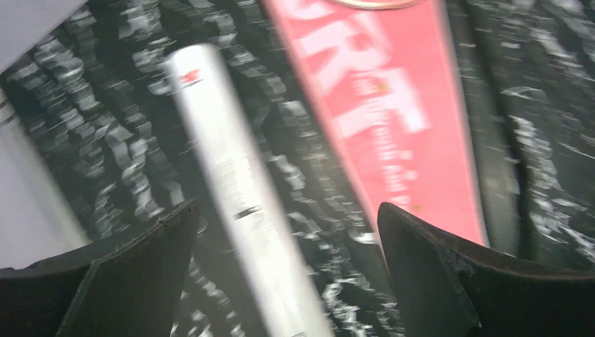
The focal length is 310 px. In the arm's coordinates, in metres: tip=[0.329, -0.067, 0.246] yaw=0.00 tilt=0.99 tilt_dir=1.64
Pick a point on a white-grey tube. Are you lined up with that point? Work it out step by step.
White-grey tube: at (217, 126)
Going straight down, the gripper lands at: (311, 205)
Gap right in the image ~ -0.103 m
Gap up in the image ~ 0.088 m
Image right, in the arm's axes = (cos(yaw), sin(yaw)) = (cos(0.00), sin(0.00)) = (1.000, 0.000)
Image up, in the arm's axes = (-sin(yaw), cos(yaw)) = (0.000, 1.000)
Move = gap right * image right + gap up * image up = -0.103 * (1.000, 0.000) + 0.088 * (0.000, 1.000) = (-0.103, 0.088) m
New position = tip + move = (0.329, -0.067) + (-0.103, 0.088) = (0.226, 0.021) m
Distance to move = sqrt((-0.103)**2 + 0.088**2) = 0.135 m
Lined up (within 0.02 m)? 0.135 >= 0.02, so no
